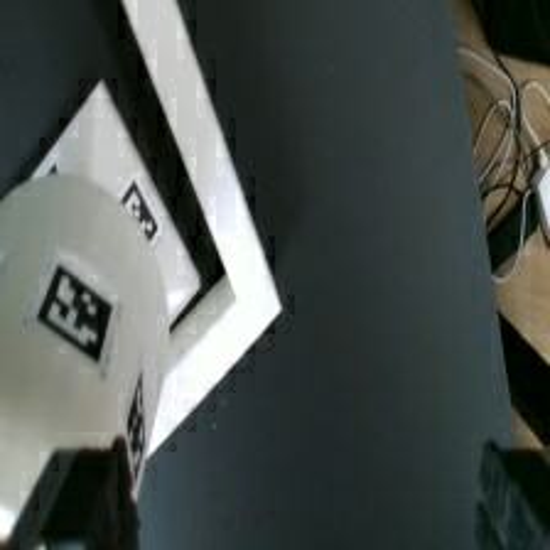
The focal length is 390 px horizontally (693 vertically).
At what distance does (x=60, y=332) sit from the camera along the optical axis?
126 millimetres

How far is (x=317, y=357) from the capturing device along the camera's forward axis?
28.3cm

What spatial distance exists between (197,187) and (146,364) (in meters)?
0.070

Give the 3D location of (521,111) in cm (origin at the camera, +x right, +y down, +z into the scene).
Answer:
(78.2, -28.8, 125.3)

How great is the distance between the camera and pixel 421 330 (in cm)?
29.7

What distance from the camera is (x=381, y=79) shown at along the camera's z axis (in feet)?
0.817

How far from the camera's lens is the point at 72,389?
0.392 feet

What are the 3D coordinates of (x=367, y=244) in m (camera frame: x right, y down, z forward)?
(0.062, -0.010, 0.272)

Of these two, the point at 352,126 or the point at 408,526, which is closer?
the point at 352,126

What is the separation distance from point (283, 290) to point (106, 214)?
12.6 centimetres

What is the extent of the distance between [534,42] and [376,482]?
41.61 inches

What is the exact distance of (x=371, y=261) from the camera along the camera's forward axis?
275 mm

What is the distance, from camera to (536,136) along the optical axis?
4.204 feet

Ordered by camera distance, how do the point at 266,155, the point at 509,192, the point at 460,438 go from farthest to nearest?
the point at 509,192 > the point at 460,438 > the point at 266,155

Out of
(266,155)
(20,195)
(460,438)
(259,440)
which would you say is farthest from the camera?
(460,438)

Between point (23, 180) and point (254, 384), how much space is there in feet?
0.513

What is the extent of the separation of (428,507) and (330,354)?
13.5 cm

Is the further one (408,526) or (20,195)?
(408,526)

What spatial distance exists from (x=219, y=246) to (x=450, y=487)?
24.8 centimetres

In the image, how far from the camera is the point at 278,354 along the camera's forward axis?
27.5cm

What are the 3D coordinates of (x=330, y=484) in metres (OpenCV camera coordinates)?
(0.041, 0.096, 0.310)

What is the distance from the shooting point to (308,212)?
0.843 ft

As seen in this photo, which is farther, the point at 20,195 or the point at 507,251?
the point at 507,251
